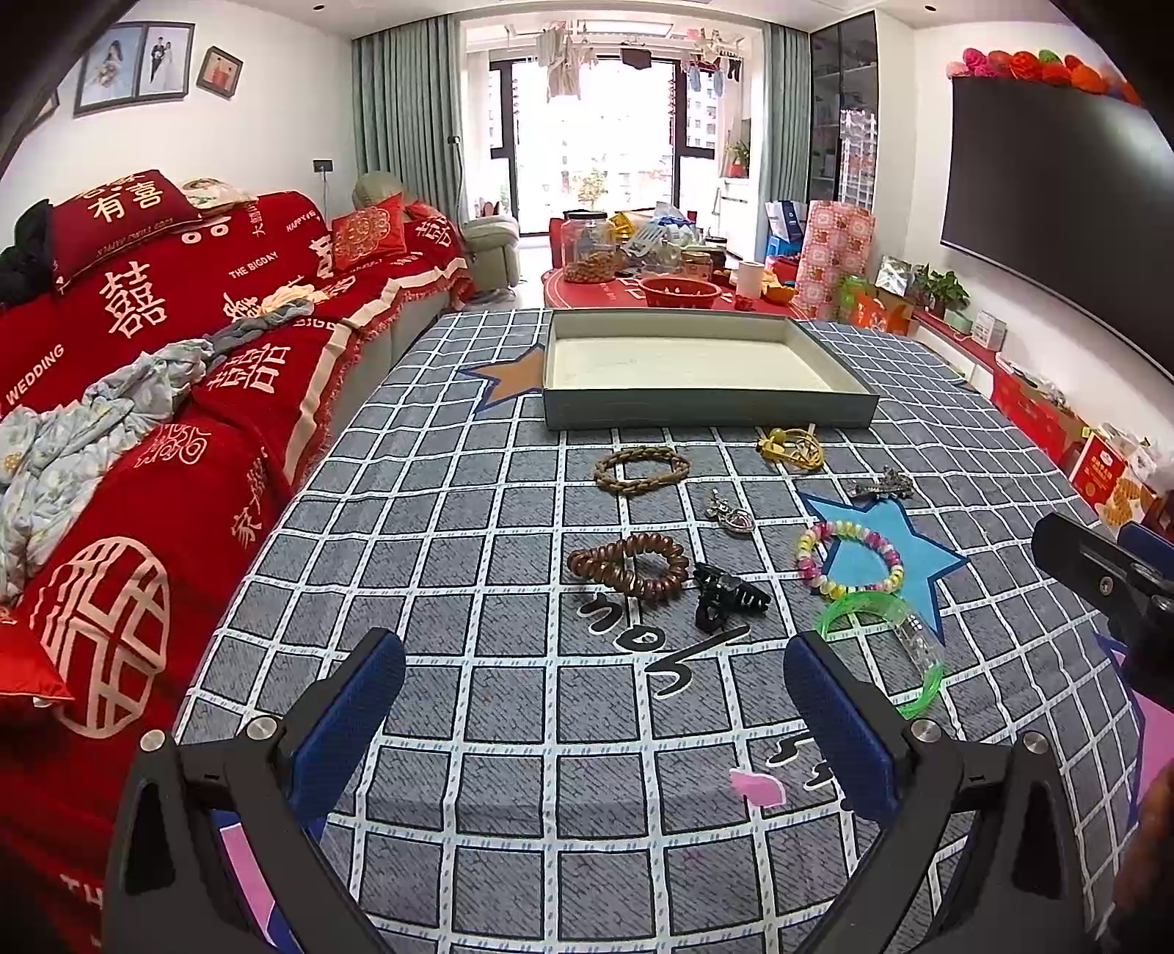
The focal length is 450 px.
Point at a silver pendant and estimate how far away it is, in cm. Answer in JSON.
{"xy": [735, 521], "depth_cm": 25.8}
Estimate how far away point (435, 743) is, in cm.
16.3
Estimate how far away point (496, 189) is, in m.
3.773
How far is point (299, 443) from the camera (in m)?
0.847
